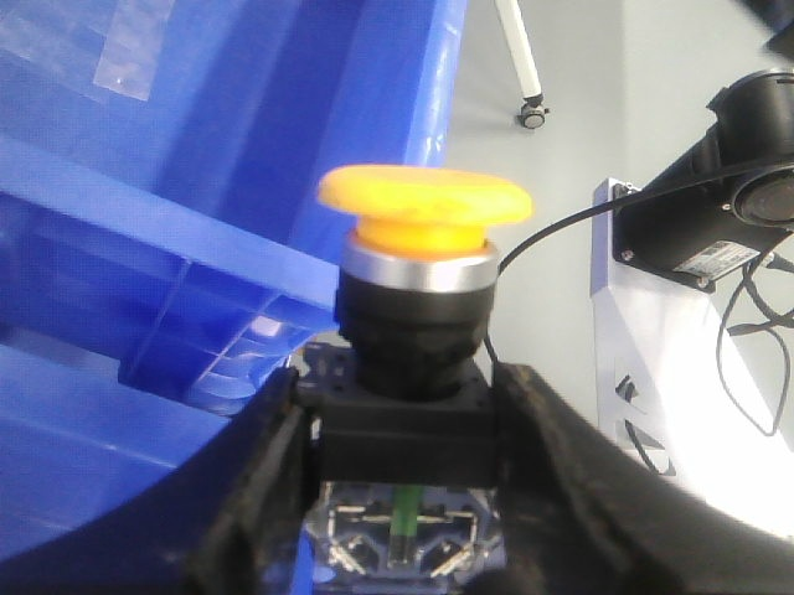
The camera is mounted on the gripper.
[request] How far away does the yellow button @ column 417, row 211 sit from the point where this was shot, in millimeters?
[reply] roughly 95 millimeters
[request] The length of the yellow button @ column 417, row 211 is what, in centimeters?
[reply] roughly 3.3 centimeters
